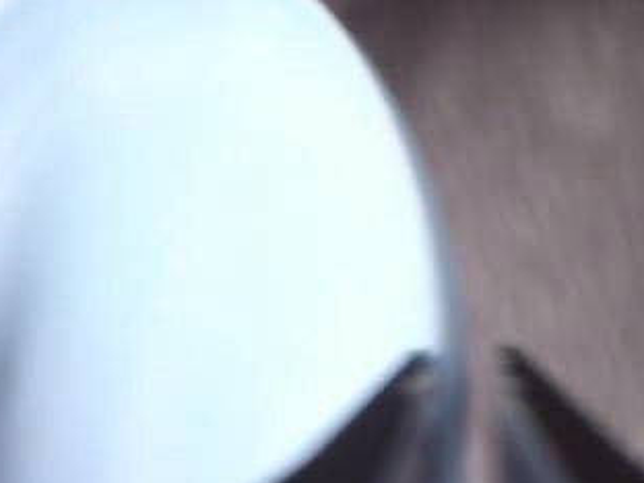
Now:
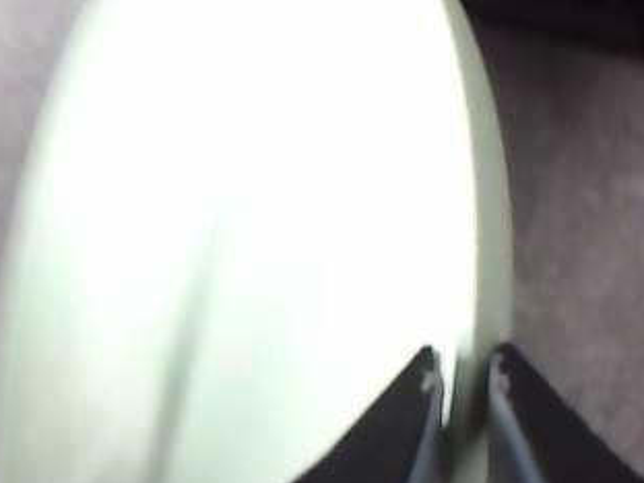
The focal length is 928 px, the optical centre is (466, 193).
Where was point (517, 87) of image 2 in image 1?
out of view
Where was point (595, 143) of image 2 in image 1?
hidden
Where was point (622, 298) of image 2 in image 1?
hidden
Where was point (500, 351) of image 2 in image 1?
on the gripper
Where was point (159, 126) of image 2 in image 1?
out of view
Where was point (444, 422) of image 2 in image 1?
on the gripper
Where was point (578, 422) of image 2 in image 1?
on the gripper
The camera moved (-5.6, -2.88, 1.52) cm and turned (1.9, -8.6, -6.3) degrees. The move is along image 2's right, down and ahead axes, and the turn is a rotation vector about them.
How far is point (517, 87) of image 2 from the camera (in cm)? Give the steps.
Same point in image 1: out of view, so can't triangulate
Depth by eye ≈ 34.2 cm
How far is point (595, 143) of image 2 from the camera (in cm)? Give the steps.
Same point in image 1: hidden, so can't triangulate
Depth by eye ≈ 32.2 cm
